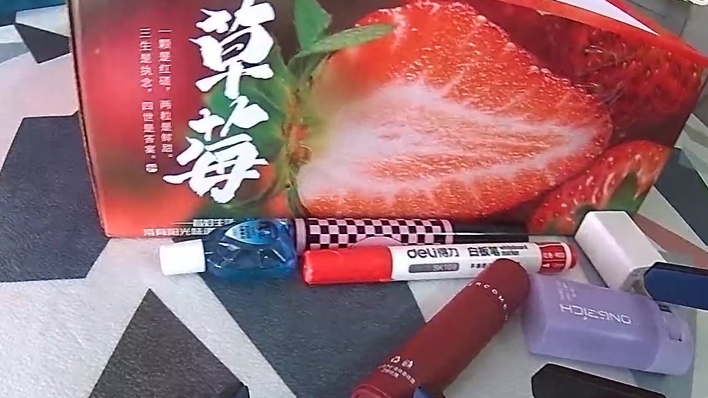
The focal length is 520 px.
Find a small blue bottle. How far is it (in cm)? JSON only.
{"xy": [255, 247], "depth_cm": 20.6}
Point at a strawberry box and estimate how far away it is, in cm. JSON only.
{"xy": [271, 58], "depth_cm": 17.2}
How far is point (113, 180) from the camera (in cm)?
19.8
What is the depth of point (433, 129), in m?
0.206
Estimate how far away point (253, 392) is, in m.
0.180
